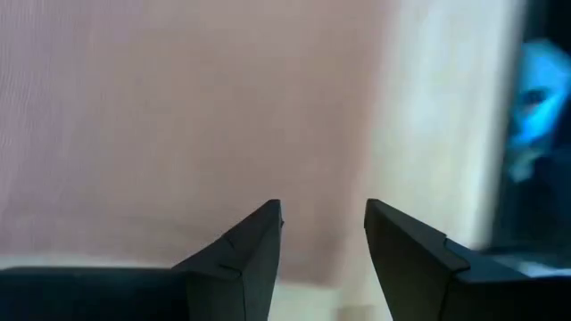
Estimate the distance from the camera to pixel (400, 26). 0.148 meters
Could you work out the distance between pixel (279, 113) and pixel (469, 127)? 0.116 meters
From the camera, how far is pixel (279, 113)? 0.133 meters
Camera-to-pixel (469, 127) range? 0.168 meters
I need to know which of pixel (422, 118) and pixel (86, 229) is farther from the camera. pixel (422, 118)
what is distance of pixel (69, 224) to the camera 0.110 meters
Pixel (400, 26) to pixel (69, 224), how far? 0.175 meters
